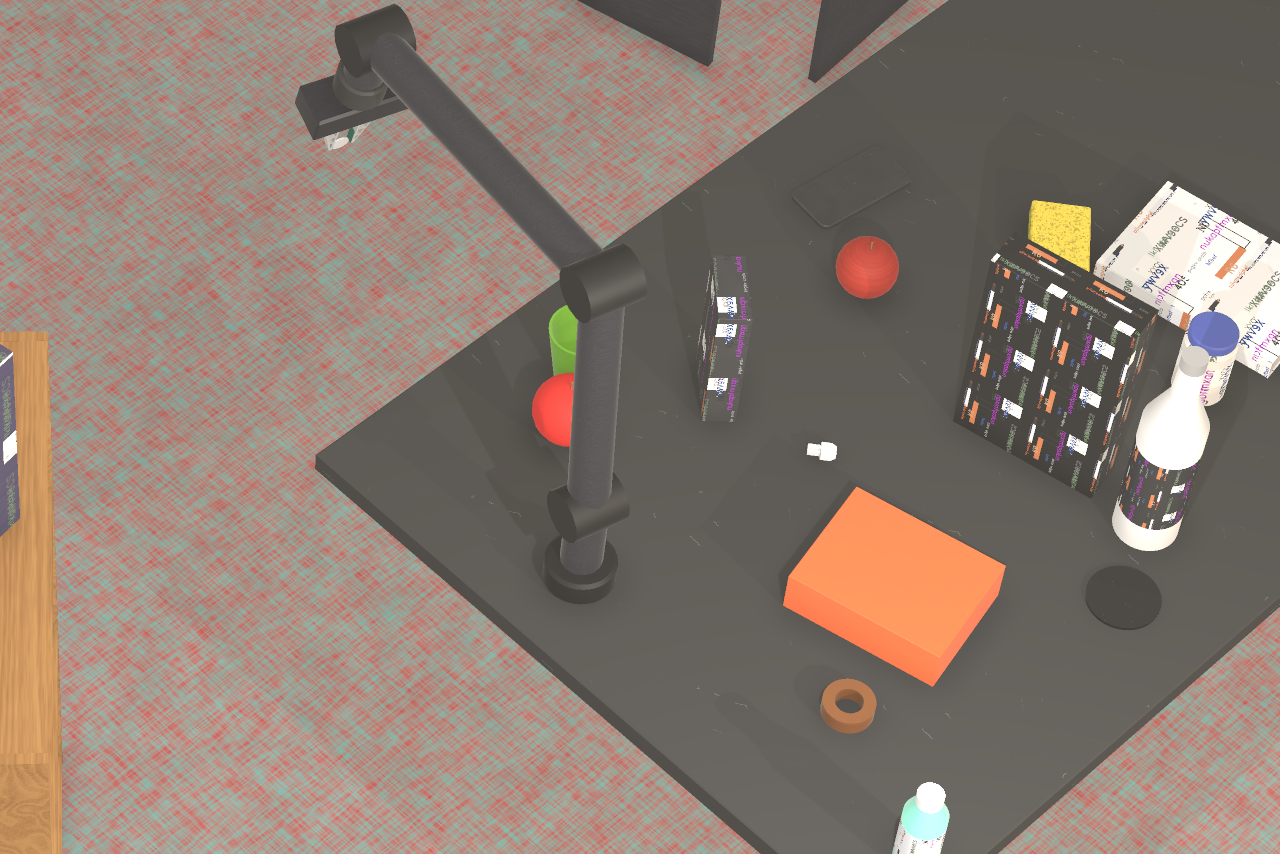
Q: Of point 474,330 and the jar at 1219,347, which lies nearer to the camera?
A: jar at 1219,347
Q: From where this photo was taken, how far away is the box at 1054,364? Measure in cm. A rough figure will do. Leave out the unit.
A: 470
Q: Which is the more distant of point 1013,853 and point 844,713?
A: point 1013,853
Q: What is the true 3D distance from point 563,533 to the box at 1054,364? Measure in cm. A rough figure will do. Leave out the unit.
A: 58
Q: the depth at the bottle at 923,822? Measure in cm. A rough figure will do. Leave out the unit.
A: 441
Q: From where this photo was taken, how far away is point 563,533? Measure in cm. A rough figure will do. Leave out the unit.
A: 459
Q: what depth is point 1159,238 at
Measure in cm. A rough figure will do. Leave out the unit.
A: 504
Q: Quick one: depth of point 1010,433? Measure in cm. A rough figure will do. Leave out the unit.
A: 483
